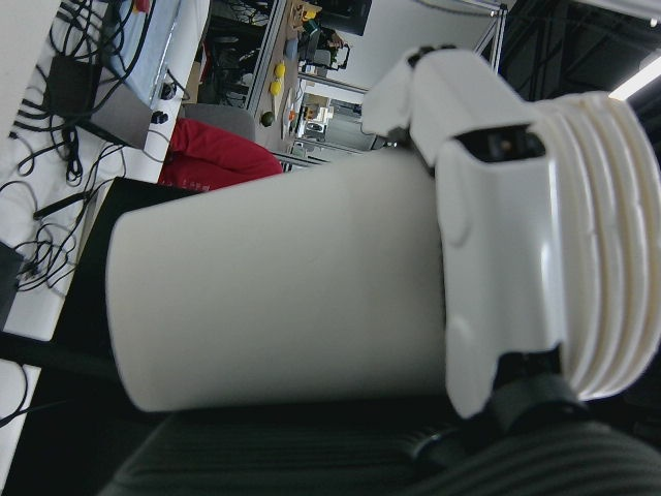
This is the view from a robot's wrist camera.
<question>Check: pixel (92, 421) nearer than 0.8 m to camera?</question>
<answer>yep</answer>
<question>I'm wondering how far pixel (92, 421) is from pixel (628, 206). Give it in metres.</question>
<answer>0.674 m</answer>
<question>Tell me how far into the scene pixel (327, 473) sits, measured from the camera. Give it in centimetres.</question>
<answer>9.0 cm</answer>
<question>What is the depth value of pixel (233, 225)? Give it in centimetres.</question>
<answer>11.1 cm</answer>
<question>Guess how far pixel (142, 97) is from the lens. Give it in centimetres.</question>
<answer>88.7 cm</answer>
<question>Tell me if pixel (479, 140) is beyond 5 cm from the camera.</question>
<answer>yep</answer>
